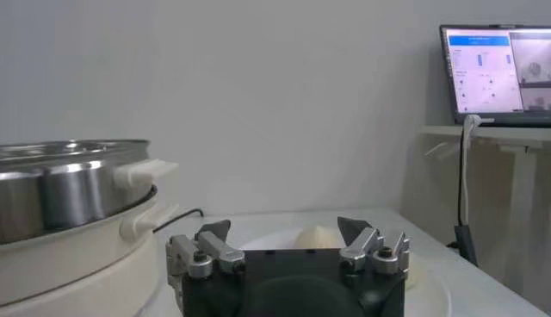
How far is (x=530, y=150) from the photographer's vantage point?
55.8 centimetres

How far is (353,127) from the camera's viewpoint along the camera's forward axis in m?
0.748

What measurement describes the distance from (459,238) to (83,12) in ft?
3.069

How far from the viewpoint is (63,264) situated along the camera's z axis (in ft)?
0.914

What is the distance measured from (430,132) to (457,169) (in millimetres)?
191

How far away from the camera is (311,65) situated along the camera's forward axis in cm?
71.4

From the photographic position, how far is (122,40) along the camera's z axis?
25.83 inches

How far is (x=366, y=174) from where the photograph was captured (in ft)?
2.523

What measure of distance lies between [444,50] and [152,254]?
2.542 ft

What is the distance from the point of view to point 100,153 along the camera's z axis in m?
0.302

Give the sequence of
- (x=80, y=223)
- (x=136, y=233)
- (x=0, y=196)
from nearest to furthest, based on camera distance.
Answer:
1. (x=0, y=196)
2. (x=80, y=223)
3. (x=136, y=233)

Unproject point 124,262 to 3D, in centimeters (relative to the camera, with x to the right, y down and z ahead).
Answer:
(-18.3, 11.7, 33.6)

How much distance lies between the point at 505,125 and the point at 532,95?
0.786ft

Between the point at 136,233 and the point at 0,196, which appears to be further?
the point at 136,233

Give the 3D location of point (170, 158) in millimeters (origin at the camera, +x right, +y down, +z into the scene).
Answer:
(-272, -14, 717)

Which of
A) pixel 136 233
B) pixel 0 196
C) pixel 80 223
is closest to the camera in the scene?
pixel 0 196

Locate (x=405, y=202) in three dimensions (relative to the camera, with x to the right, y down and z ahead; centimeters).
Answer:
(35.6, 10.9, 79.0)

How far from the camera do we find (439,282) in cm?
39.0

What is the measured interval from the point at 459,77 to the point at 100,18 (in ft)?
2.811

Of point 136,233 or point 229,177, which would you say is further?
point 229,177

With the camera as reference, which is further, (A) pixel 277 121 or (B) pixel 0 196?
(A) pixel 277 121

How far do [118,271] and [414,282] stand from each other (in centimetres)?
39.7

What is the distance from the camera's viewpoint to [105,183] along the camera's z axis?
305 millimetres
